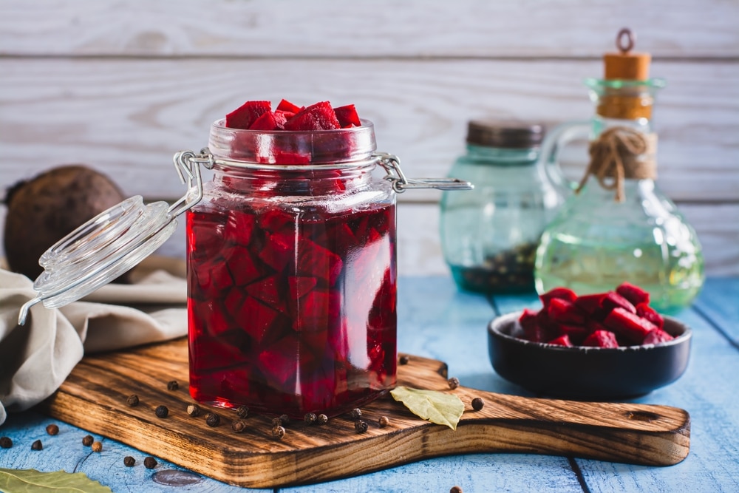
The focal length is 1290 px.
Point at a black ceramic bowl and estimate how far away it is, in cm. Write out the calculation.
Position in the image: (587, 364)
Endpoints: (491, 359), (686, 366)
Span in pixels = √((686 − 491)² + (366 − 359)²) = 195 px
Actual span ≈ 9.9 cm
Distance from the camera = focal length × actual span ÷ span in pixels = 1290 × 9.9 ÷ 195 = 65.5 cm
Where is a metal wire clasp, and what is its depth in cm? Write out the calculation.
Position in the image: (415, 182)
Endpoints: (374, 155), (471, 189)
Span in pixels = √((471 − 374)² + (189 − 155)²) = 103 px
Actual span ≈ 5.1 cm
Distance from the camera = focal length × actual span ÷ span in pixels = 1290 × 5.1 ÷ 103 = 63.9 cm
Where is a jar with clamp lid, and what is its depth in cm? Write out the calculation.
Position in the image: (267, 264)
Endpoints: (52, 249), (392, 279)
Span in pixels = √((392 − 52)² + (279 − 249)²) = 341 px
Actual span ≈ 16.1 cm
Distance from the camera = focal length × actual span ÷ span in pixels = 1290 × 16.1 ÷ 341 = 60.9 cm
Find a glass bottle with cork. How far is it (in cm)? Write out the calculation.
Position in the image: (619, 199)
Endpoints: (617, 35), (621, 281)
Span in pixels = √((621 − 617)² + (281 − 35)²) = 246 px
Actual span ≈ 15.8 cm
Distance from the camera = focal length × actual span ÷ span in pixels = 1290 × 15.8 ÷ 246 = 82.9 cm
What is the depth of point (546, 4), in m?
0.947
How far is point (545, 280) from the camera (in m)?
0.847
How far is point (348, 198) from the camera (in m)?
0.609
